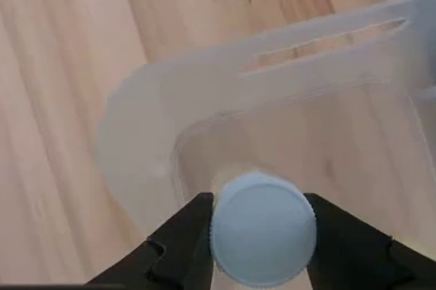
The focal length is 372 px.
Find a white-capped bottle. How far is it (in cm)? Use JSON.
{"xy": [263, 228], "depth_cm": 9.0}
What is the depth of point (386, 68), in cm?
18.1
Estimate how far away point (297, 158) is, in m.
0.18
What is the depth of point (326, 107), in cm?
17.8
